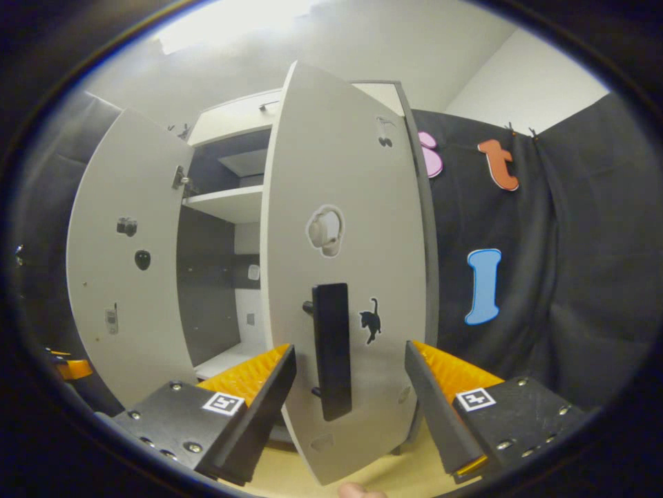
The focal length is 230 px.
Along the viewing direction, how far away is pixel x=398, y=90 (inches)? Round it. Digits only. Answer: 14
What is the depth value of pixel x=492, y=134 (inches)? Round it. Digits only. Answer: 25
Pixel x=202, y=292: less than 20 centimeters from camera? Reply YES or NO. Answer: NO
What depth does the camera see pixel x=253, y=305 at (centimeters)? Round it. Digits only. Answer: 66
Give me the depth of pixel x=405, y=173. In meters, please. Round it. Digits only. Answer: 0.31
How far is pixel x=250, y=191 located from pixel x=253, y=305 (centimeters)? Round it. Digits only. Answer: 43
